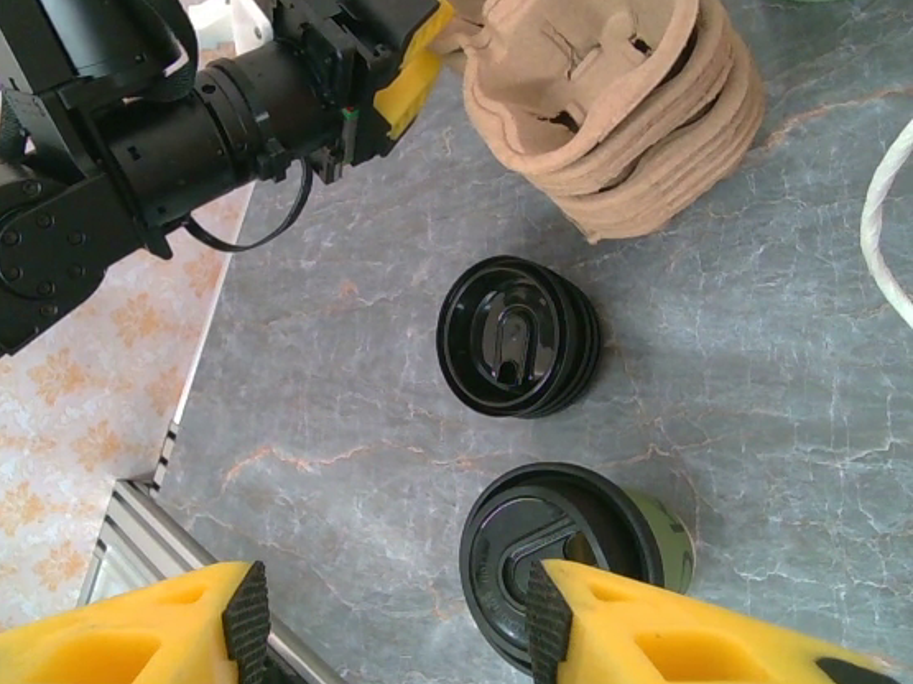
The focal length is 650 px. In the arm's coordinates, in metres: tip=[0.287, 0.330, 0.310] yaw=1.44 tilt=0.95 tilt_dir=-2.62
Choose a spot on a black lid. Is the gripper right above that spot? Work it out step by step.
Black lid: pixel (545, 510)
Spot straight below the gripper: (785, 533)
Error right in the image ≈ -0.065 m
Error up in the image ≈ 0.012 m
Image right, in the arm's axes = (cos(yaw), sin(yaw)) = (cos(1.44), sin(1.44)) = (0.130, 0.991)
Image up, in the arm's axes = (-sin(yaw), cos(yaw)) = (-0.991, 0.130)
Move = error right × image right + error up × image up = -0.065 × (0.130, 0.991) + 0.012 × (-0.991, 0.130) = (-0.020, -0.063) m
Goal = tip + move = (0.287, 0.330) + (-0.020, -0.063) = (0.267, 0.267) m
Length of the move = √((-0.020)² + (-0.063)²) = 0.066 m
Lined up (within 0.02 m)? 0.066 ≥ 0.02, so no
